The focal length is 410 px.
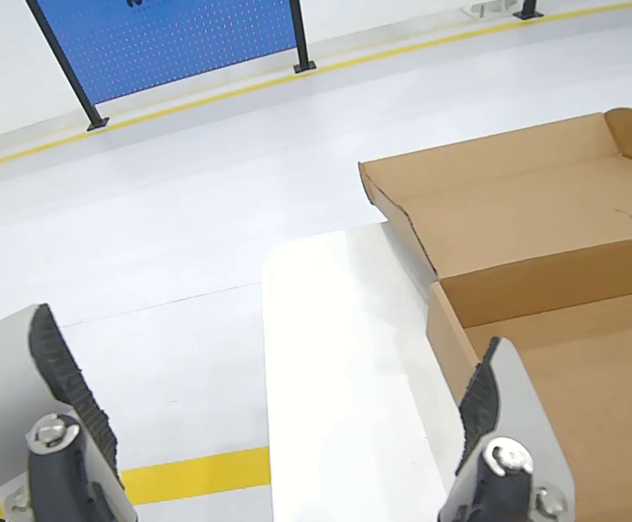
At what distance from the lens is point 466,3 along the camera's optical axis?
301.0cm

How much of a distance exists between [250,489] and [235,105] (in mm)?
2344

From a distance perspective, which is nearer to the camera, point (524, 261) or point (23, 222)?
point (524, 261)

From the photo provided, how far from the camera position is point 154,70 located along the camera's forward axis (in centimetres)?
272.5

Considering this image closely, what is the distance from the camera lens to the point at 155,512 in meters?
0.940

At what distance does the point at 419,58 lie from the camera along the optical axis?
2803mm

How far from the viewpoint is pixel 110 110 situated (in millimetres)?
2846

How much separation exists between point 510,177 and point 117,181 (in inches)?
85.19

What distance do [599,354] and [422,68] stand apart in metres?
2.662

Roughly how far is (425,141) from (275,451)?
190.8cm

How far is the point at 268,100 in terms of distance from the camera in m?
2.666

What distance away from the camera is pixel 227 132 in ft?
7.924

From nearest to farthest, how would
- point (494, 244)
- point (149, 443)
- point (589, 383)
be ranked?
point (589, 383), point (494, 244), point (149, 443)

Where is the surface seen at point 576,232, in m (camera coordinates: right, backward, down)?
(0.218, -0.367, -0.023)

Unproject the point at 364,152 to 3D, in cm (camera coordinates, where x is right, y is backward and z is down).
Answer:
(22.1, -201.9, -49.5)

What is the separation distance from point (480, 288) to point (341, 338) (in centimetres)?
12.8

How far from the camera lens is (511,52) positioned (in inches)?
104.83

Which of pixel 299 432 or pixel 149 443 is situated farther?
pixel 149 443

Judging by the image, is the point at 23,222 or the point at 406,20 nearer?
the point at 23,222

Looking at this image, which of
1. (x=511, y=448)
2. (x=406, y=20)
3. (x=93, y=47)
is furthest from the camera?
(x=406, y=20)

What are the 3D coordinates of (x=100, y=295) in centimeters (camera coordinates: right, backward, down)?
(-85.0, -154.3, 12.8)

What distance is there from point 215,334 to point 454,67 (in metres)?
2.176

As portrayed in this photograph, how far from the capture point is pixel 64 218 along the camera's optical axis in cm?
200.7
